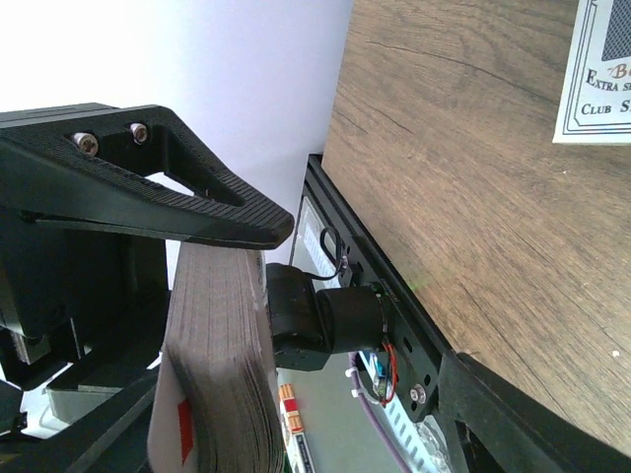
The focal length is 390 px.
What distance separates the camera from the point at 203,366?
0.229ft

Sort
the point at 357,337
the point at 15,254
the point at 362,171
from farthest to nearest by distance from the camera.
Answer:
the point at 362,171
the point at 357,337
the point at 15,254

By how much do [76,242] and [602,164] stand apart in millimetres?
234

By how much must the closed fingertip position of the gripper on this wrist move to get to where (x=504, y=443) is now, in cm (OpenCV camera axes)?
(3.1, 0.0, -3.1)

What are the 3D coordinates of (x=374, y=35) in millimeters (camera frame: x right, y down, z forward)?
(63, -209, 398)

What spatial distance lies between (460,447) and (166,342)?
0.213ft

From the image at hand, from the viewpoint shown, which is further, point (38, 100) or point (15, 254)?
point (38, 100)

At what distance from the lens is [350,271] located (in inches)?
16.96

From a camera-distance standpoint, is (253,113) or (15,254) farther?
(253,113)

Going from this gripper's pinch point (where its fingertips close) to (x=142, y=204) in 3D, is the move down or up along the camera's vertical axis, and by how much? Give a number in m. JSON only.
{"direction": "up", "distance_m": 0.043}

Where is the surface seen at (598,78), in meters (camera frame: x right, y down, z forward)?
(0.127, -0.070, 0.169)

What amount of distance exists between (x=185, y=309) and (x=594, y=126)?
0.625 feet

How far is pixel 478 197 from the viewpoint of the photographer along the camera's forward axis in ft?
0.876

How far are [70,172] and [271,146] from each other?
1.636 feet

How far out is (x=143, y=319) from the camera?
168mm

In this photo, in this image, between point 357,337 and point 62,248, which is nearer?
point 62,248

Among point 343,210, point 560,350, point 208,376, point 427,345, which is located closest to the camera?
point 208,376

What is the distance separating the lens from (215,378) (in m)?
0.070

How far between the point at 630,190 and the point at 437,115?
0.158m

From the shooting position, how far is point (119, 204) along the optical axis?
101 millimetres

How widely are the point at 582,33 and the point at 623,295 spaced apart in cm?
12.4

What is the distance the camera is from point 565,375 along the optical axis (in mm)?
208

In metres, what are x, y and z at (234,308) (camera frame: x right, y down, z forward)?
(-0.017, 0.016, 0.083)

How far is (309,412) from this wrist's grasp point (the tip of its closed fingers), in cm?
59.4

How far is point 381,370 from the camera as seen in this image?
381 mm

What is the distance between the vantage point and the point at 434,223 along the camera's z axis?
31.4 centimetres

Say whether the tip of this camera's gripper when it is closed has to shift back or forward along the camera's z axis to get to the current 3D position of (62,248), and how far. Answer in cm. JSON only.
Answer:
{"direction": "forward", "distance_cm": 3.0}
